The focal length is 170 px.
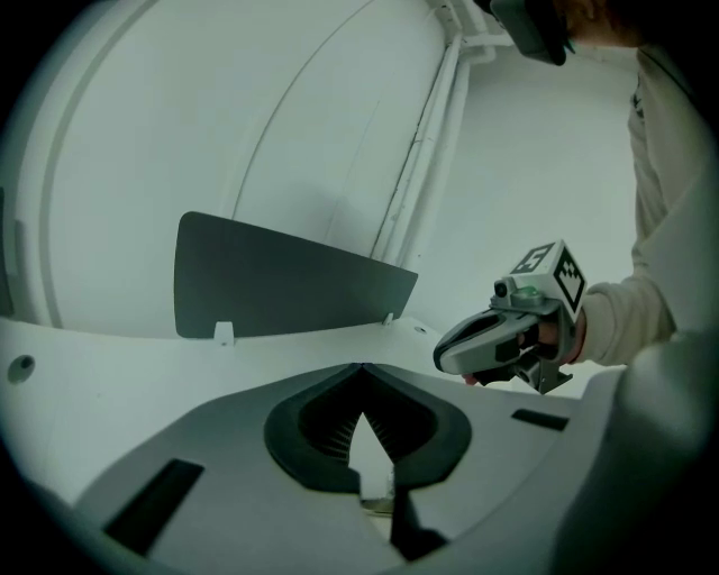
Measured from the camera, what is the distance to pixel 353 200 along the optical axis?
1.791ft

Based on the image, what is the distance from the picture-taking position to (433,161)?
2.277ft

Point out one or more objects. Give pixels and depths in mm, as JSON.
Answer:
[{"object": "dark partition panel", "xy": [281, 281], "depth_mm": 349}]

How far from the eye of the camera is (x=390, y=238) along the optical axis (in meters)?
0.64

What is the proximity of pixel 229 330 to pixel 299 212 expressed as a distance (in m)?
0.34

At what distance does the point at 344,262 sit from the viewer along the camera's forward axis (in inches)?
17.66

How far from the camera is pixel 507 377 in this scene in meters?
0.15

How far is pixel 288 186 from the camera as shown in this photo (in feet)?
1.26

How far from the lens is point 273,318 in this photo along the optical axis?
372 mm

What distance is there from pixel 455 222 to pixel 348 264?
70.6 cm

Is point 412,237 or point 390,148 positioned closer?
point 390,148

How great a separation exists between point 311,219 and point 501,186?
0.99m

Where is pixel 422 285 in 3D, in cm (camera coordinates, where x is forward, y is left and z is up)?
(91.3, -35.4, -0.3)

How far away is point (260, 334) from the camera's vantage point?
1.187 ft

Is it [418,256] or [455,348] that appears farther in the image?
[418,256]

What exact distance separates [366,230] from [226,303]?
1.738ft

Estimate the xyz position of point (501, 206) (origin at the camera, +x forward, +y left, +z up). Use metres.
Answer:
(0.688, -0.745, 0.417)

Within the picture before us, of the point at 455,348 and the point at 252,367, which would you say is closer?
the point at 455,348
